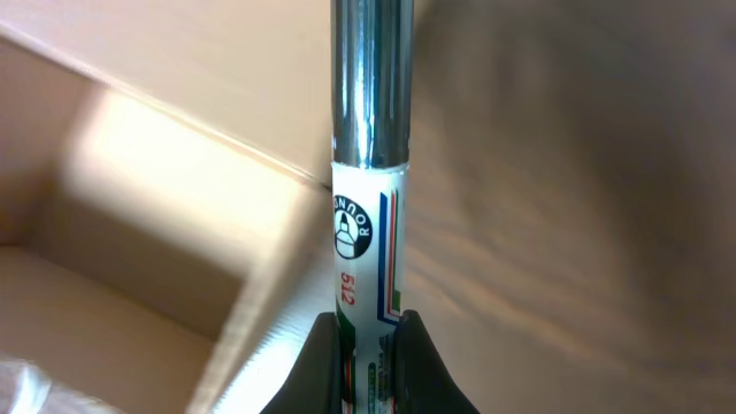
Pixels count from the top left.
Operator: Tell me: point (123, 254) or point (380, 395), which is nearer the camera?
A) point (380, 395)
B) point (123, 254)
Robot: A)
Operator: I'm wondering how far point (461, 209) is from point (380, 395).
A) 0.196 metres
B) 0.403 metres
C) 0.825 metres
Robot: A)
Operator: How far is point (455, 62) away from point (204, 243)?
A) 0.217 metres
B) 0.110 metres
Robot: A)
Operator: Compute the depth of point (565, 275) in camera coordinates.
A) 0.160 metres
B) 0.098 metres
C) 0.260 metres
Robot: C)
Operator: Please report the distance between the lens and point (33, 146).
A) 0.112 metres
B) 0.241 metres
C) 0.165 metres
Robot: B)
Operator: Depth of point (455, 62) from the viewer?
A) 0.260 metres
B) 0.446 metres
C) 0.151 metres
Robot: A)
